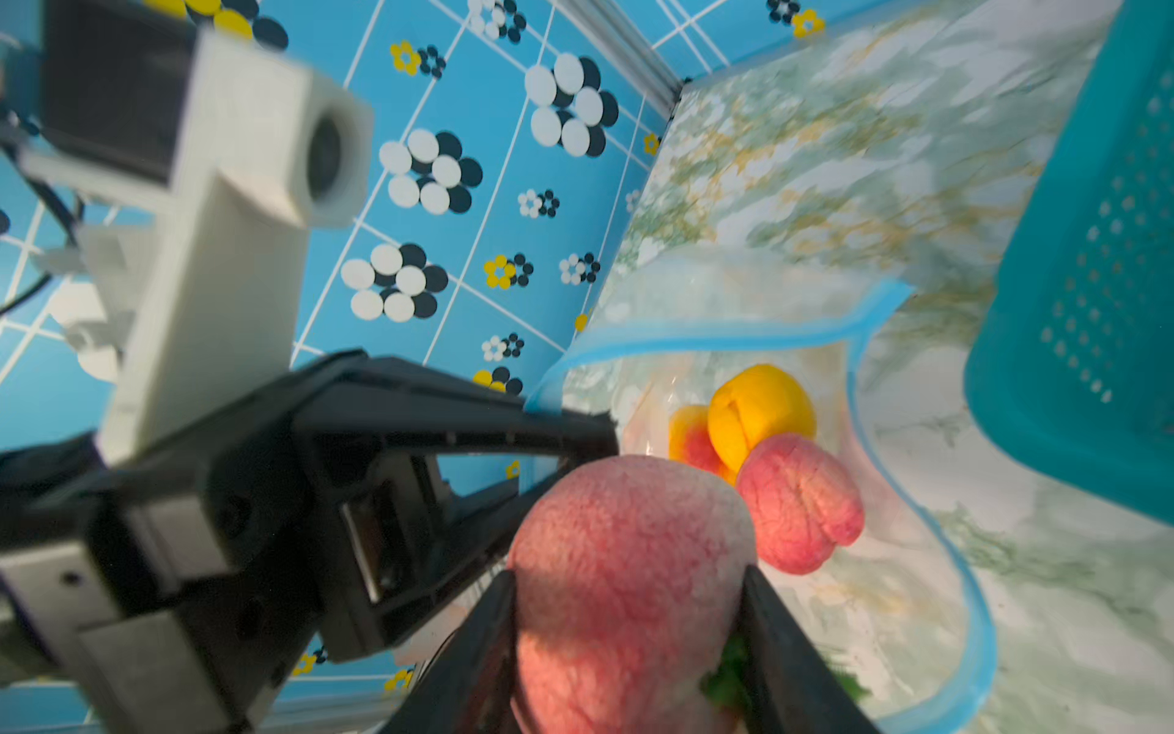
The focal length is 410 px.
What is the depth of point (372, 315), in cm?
51.9
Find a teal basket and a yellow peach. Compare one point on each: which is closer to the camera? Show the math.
Teal basket: pixel (1070, 368), depth ≈ 17.9 cm
Yellow peach: pixel (760, 406), depth ≈ 24.6 cm
Compare the depths: 17.9 < 24.6
Closer to the camera: teal basket
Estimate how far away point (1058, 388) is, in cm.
17.5
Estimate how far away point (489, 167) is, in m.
0.55
